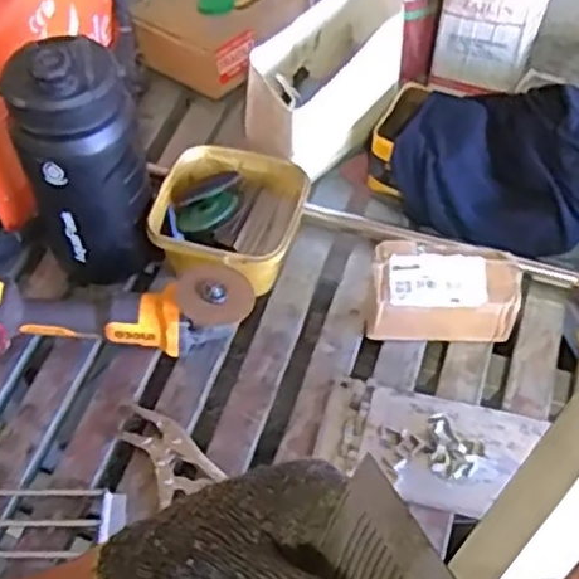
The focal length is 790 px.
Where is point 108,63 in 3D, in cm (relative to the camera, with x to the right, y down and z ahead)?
(-19.2, -23.0, 88.4)

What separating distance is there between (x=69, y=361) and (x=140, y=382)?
95 millimetres

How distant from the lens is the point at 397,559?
0.243 metres

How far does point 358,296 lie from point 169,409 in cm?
27.8

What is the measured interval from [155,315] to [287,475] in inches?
24.37

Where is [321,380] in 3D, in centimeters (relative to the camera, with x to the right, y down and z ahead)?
(3.7, 11.1, 93.0)

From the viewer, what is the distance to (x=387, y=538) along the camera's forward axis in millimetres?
251

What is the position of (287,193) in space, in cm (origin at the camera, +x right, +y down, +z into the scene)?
(-0.4, -11.2, 101.7)

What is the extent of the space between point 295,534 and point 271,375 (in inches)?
25.44

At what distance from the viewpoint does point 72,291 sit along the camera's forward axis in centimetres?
102.2

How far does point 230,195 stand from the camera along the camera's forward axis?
101.0 cm

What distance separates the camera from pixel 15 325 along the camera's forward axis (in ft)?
2.916

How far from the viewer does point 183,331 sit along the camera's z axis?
910 mm

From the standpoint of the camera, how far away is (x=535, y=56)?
1278 mm

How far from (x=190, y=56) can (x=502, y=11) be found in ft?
1.398

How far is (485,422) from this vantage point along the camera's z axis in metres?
0.871

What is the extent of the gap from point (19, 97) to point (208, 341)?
0.329 metres

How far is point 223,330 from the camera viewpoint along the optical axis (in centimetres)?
93.4
